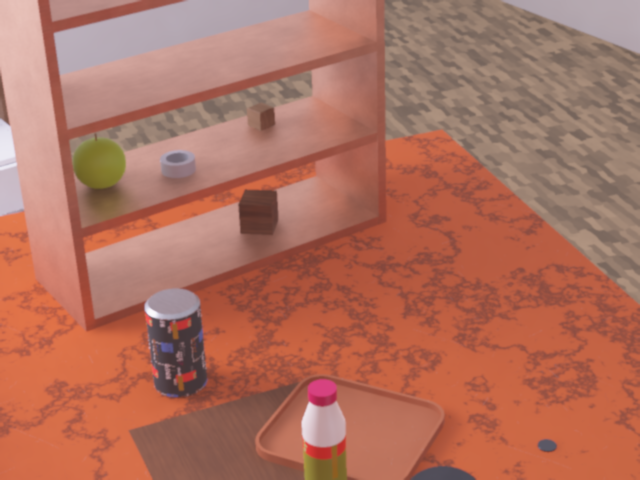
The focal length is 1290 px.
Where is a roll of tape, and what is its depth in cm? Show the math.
Position in the image: (178, 164)
Edge pixels: (161, 164), (195, 164)
Size in pixels = 195 - 161 = 34 px
Actual size: about 4.6 cm
Depth = focal length * actual size / size in pixels = 1290 * 4.6 / 34 = 174.5 cm
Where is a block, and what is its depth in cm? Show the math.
Position in the image: (261, 116)
Edge pixels: (247, 117), (274, 117)
Size in pixels = 274 - 247 = 27 px
Actual size: about 3.9 cm
Depth = focal length * actual size / size in pixels = 1290 * 3.9 / 27 = 186.3 cm
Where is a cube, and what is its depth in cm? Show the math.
Position in the image: (258, 212)
Edge pixels: (258, 190), (258, 234)
Size in pixels = 234 - 190 = 44 px
Actual size: about 6.6 cm
Depth = focal length * actual size / size in pixels = 1290 * 6.6 / 44 = 193.5 cm
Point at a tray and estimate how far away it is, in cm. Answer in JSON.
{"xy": [371, 427], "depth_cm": 151.2}
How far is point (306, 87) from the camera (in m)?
4.32
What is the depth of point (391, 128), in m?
4.01
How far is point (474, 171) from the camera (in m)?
2.08
